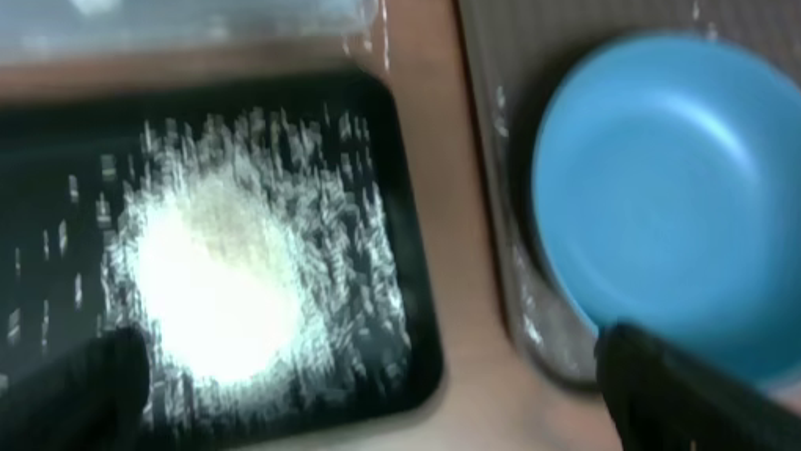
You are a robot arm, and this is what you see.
Query: Along the tool's pointing axis, how far past the tip is the light-blue bowl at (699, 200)? (Unit: centimeters)
Result: 21.8 cm
Query: Tell me which way, left or right, the TCP should go for the light-blue bowl.
Result: right
